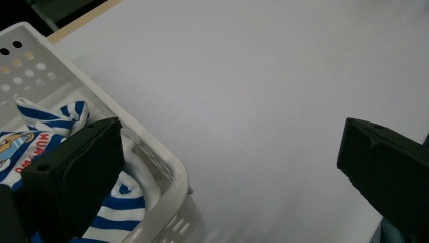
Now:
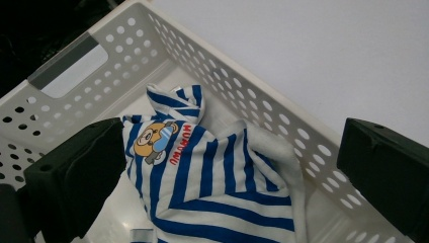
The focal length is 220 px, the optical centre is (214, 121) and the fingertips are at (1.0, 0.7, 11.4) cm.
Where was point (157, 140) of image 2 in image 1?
[6, 149]
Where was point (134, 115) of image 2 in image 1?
[2, 132]
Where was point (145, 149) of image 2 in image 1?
out of view
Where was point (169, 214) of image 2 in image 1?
out of view
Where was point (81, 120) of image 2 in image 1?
out of view
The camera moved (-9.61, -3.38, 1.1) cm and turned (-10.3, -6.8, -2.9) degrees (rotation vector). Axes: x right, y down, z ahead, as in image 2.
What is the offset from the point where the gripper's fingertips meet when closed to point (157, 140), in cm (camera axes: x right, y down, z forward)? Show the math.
Same point in image 1: (6, 149)
Lens distortion: small
Corrected for the turn = (6, 149) rotated by (10.3, 6.8, 2.9) degrees = (51, 100)
Disparity in x = 51 - 157 = -106 px
Pixels from centre = 51 - 214 = -163 px
Depth = (focal length * move right - pixels from centre * move ahead) / disparity = (220 * (-9.61) - (-163) * 1.1) / (-106) = (-2114.2 - (-179.3)) / (-106) = -1934.9 / (-106) = 18.3 cm
Right of the camera = (x - centre x) * depth / focal length = (157 - 214) * 18.3 / 220 = -4.7 cm
Down from the camera = (y - centre y) * depth / focal length = (140 - 121) * 18.3 / 220 = 1.6 cm
From the fingertips = (right, down, depth) - fingertips = (-4.7, 1.6, 18.3) - (1.0, 0.7, 11.4) = (-5.7, 0.9, 6.9) cm
Between the fingers? no
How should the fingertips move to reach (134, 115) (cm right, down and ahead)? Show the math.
Same point in image 1: (2, 132)
Lens distortion: small
Corrected for the turn = (2, 132) rotated by (10.3, 6.8, 2.9) degrees = (46, 84)
Disparity in x = 46 - 134 = -88 px
Pixels from centre = 46 - 214 = -168 px
Depth = (focal length * move right - pixels from centre * move ahead) / disparity = (220 * (-9.61) - (-168) * 1.1) / (-88) = (-2114.2 - (-184.8)) / (-88) = -1929.4 / (-88) = 21.9 cm
Right of the camera = (x - centre x) * depth / focal length = (134 - 214) * 21.9 / 220 = -8.0 cm
Down from the camera = (y - centre y) * depth / focal length = (115 - 121) * 21.9 / 220 = -0.6 cm
From the fingertips = (right, down, depth) - fingertips = (-8.0, -0.6, 21.9) - (1.0, 0.7, 11.4) = (-9.0, -1.3, 10.5) cm
Between the fingers? no
